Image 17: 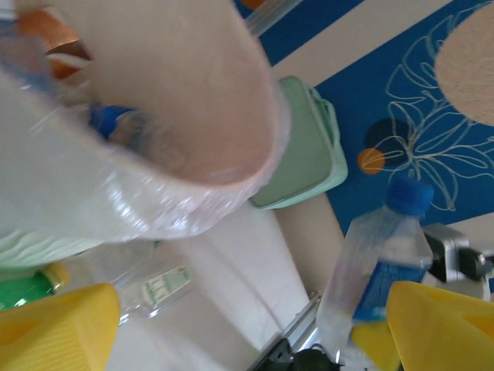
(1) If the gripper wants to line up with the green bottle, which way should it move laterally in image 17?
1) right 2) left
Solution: 2
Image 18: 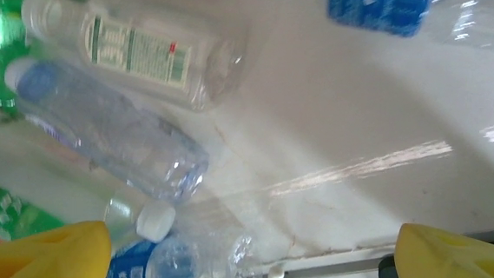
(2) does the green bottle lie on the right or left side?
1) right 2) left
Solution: 2
